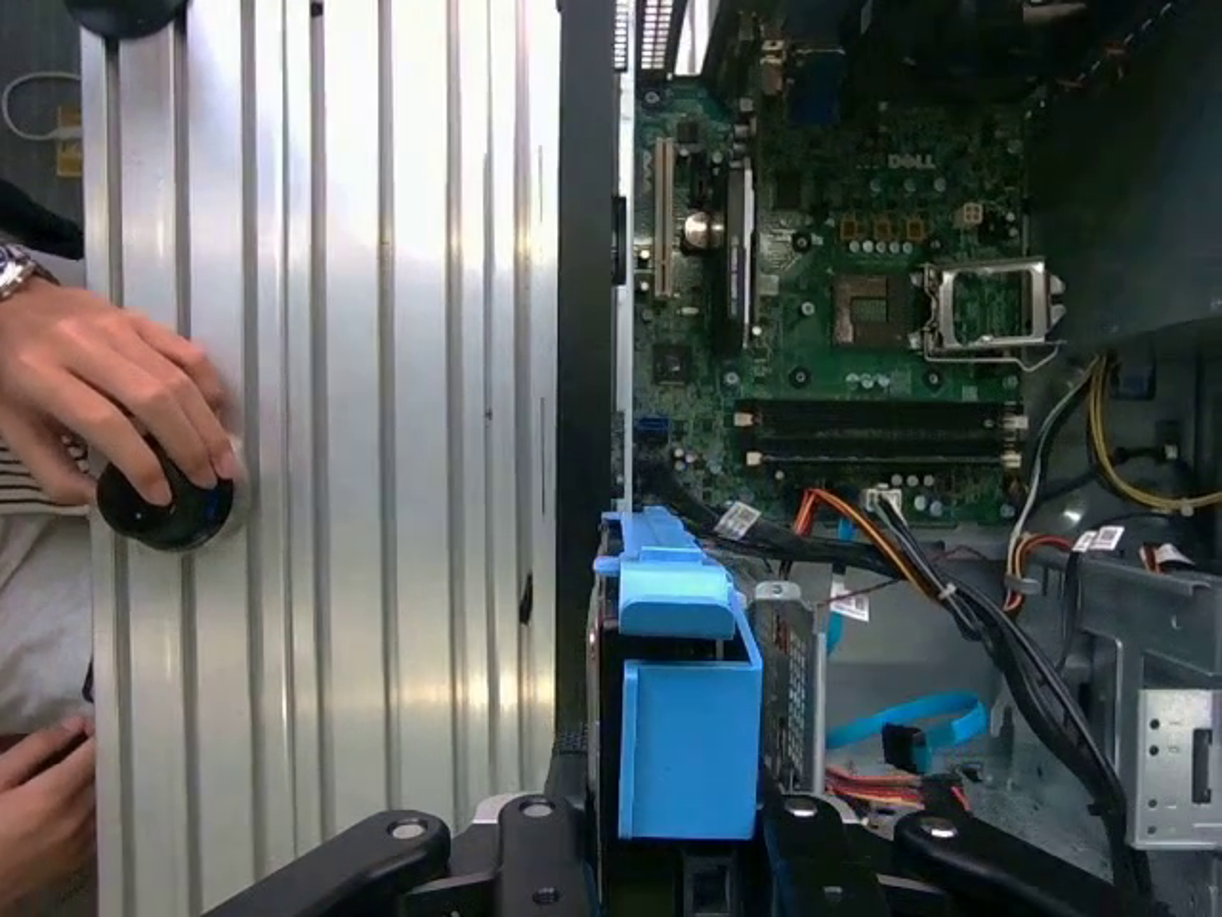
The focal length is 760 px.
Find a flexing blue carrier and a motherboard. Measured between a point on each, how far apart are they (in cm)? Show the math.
Flexing blue carrier: pixel (690, 749), depth ≈ 11.1 cm
Motherboard: pixel (787, 377), depth ≈ 42.1 cm
Offset in the image plane ≈ 12.7 cm
Depth offset = 42.1 - 11.1 = 31.0 cm
Total distance = √(offset in the image plane² + depth offset²) = √(12.7² + 31.0²) = 33.5 cm
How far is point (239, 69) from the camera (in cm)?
43.8
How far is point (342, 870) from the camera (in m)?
0.097
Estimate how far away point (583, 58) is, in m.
0.262
